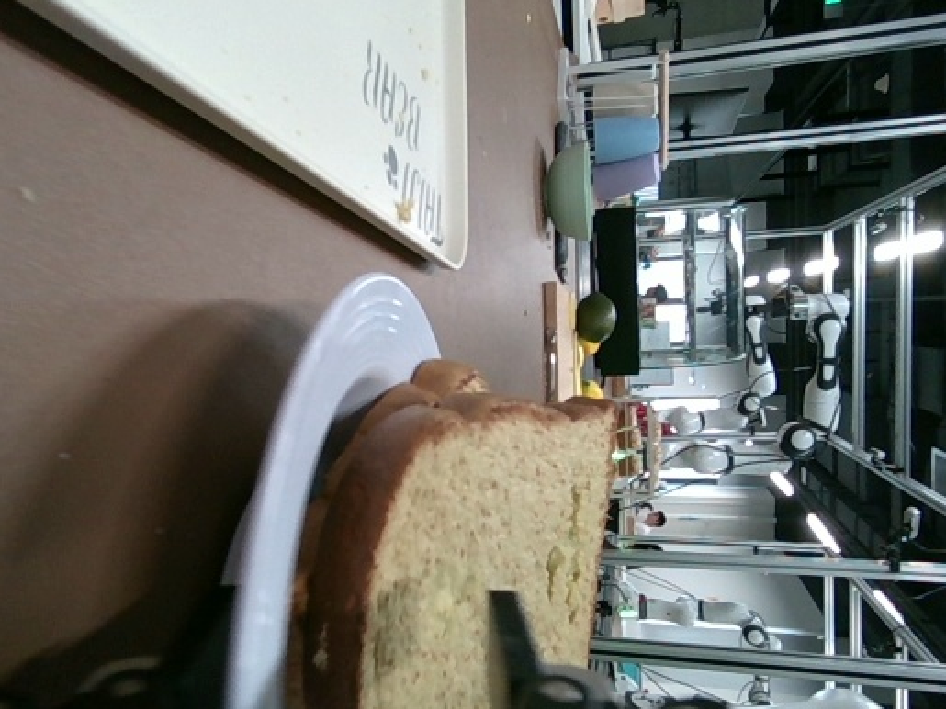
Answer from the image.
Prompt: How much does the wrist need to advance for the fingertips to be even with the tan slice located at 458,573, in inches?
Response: 0.9 inches

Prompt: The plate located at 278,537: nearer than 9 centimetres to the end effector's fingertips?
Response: Yes

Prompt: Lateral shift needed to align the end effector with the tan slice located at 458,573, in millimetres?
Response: 23 millimetres right

